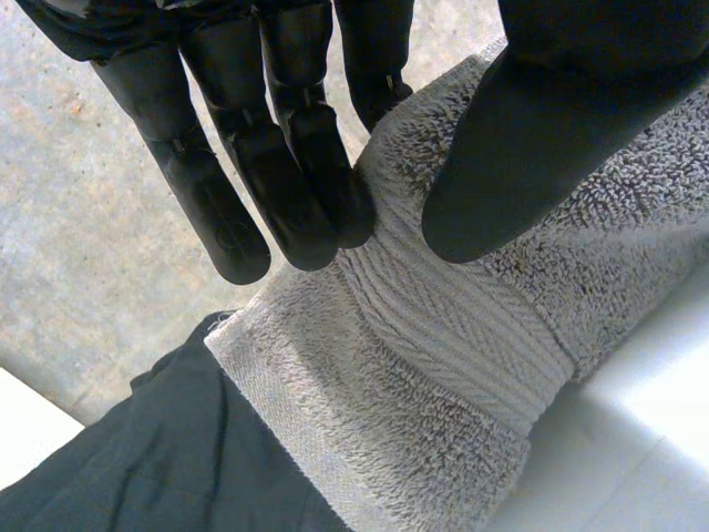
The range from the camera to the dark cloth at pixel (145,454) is 235 millimetres.
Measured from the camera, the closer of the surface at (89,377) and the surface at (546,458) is the surface at (546,458).
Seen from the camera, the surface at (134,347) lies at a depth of 627 millimetres.
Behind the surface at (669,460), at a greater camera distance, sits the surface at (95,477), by 82 millimetres.
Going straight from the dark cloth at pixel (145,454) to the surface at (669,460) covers 242 millimetres.
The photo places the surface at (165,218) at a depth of 612 millimetres.
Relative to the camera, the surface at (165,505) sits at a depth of 223 millimetres.
